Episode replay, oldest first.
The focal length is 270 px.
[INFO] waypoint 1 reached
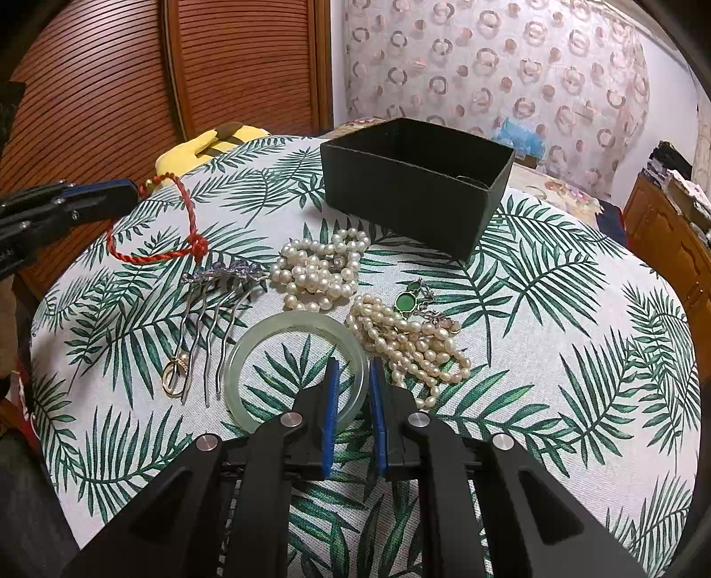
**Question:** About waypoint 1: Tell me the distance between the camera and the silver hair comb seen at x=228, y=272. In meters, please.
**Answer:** About 0.159 m

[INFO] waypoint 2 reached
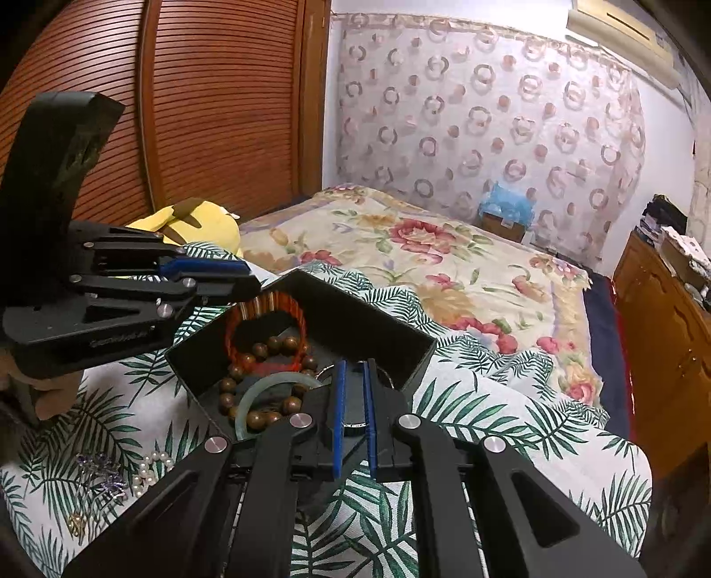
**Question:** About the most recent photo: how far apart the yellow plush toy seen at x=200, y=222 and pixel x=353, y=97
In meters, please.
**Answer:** About 1.797 m

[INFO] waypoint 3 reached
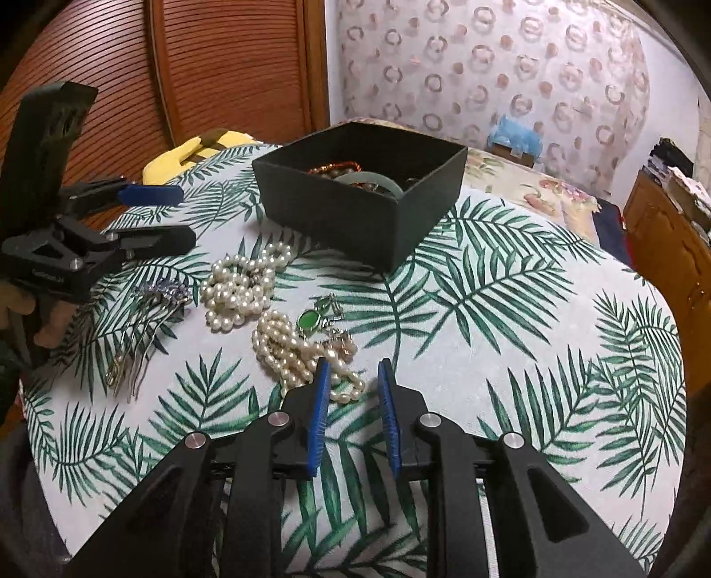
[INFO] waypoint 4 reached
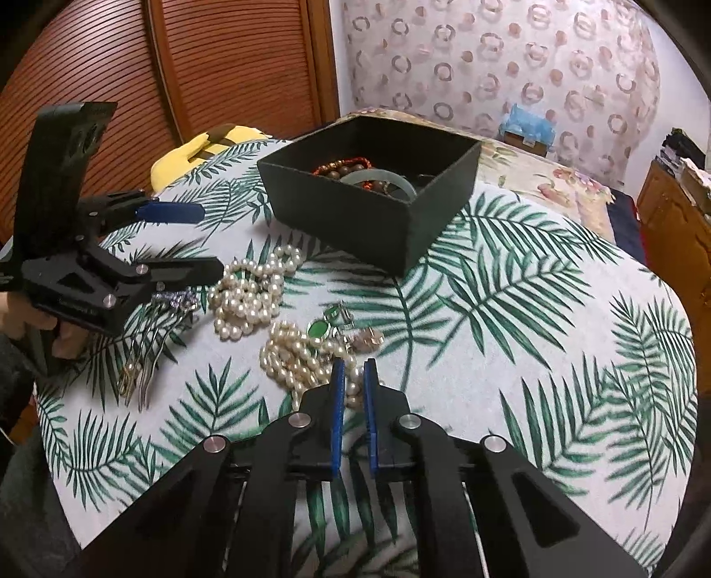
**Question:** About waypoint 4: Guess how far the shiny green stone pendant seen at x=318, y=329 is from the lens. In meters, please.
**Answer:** About 0.152 m

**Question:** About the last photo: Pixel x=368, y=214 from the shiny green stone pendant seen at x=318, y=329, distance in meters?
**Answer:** About 0.070 m

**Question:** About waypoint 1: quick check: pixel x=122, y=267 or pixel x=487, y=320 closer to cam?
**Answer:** Pixel x=487, y=320

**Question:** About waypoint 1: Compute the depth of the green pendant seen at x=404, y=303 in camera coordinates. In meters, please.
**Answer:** About 0.155 m

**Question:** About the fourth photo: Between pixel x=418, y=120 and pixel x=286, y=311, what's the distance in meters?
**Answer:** About 1.375 m

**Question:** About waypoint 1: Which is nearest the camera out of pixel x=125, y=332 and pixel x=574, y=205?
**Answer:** Pixel x=125, y=332

